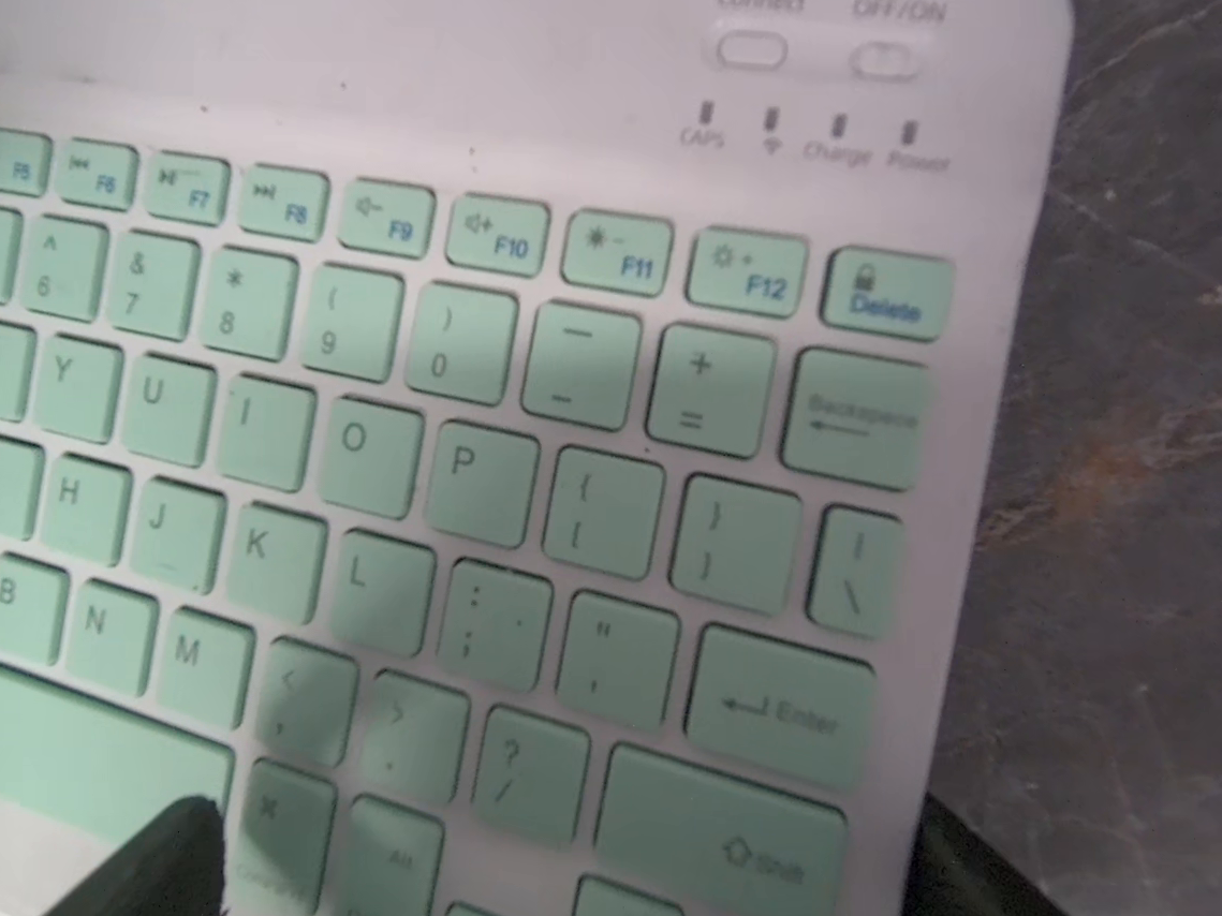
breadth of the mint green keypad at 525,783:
1.5 cm
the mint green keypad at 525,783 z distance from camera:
10.2 cm
